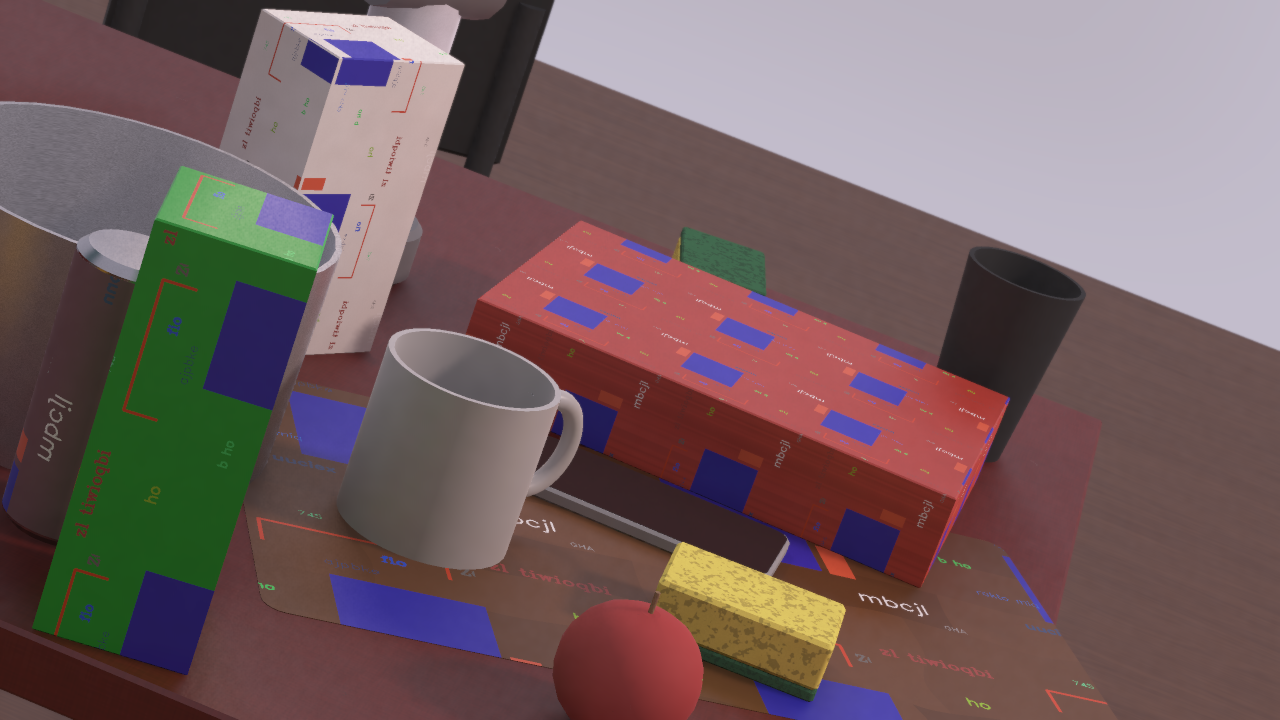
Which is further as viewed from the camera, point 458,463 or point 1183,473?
point 1183,473

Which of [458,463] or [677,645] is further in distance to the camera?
[458,463]

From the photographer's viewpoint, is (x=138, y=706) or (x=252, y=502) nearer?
(x=138, y=706)

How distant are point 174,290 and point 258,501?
0.848ft

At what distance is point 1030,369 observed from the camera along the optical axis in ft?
6.026

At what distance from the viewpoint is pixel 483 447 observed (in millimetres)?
1440

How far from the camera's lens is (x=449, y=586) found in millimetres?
1444

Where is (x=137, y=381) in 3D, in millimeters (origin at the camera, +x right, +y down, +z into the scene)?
(-201, 9, 1233)

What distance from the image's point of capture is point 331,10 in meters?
3.046

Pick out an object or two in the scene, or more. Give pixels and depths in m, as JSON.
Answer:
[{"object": "cup", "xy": [1008, 328], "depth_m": 1.821}, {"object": "box", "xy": [182, 419], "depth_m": 1.238}]

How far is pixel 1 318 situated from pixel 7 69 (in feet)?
1.917

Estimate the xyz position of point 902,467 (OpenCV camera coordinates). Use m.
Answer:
(0.139, 0.057, 1.637)

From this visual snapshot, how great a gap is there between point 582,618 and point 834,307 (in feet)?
13.190

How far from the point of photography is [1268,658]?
447.0 cm

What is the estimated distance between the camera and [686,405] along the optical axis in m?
1.645

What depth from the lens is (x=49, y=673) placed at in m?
1.268

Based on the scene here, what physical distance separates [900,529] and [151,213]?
0.424m

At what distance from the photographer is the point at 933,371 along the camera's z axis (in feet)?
5.932
